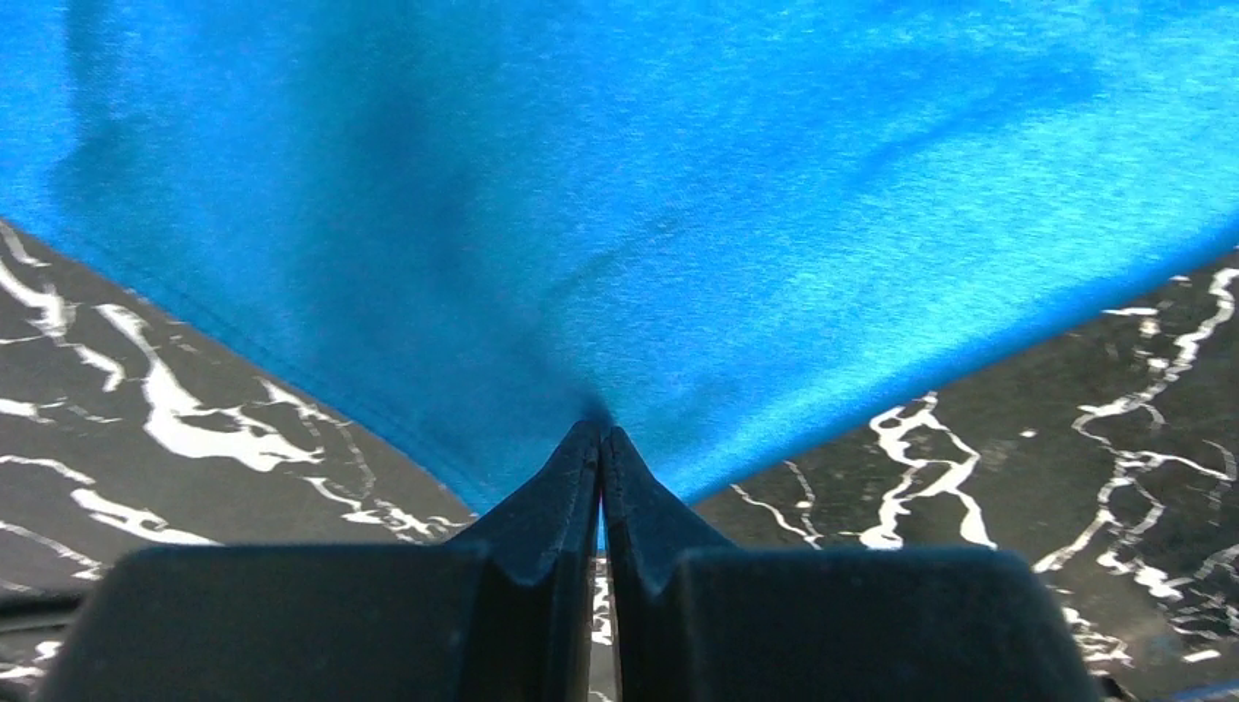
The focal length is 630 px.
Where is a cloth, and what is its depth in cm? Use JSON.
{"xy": [685, 220], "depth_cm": 11.6}
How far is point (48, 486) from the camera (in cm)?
16.6
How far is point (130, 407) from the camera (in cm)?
14.6
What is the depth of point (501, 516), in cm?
8.8
